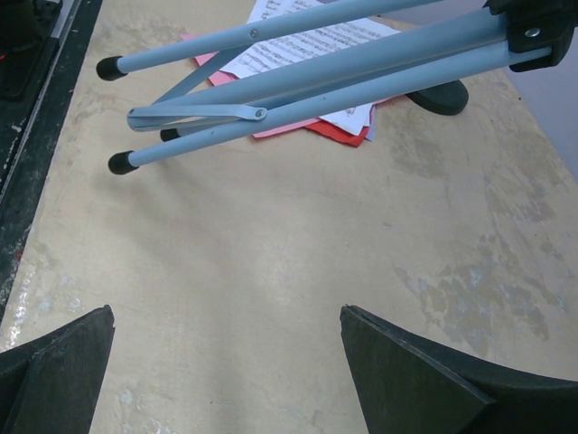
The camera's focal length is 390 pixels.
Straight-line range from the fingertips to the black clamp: 21.1 centimeters.
